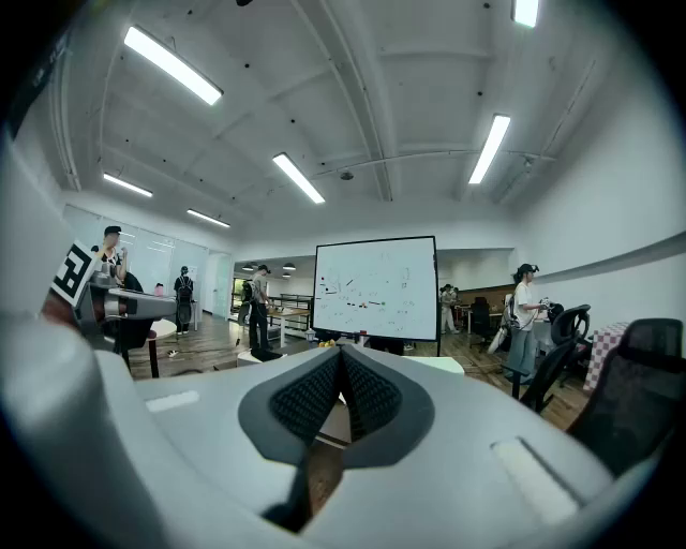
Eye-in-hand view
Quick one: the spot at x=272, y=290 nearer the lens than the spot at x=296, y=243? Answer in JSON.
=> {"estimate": false}
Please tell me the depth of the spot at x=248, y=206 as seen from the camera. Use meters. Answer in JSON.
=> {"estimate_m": 4.42}
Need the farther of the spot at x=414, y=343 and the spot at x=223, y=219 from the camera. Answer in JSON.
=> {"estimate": "spot at x=223, y=219"}
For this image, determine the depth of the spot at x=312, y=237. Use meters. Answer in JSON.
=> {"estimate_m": 4.08}
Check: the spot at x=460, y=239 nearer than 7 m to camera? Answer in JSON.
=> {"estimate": true}
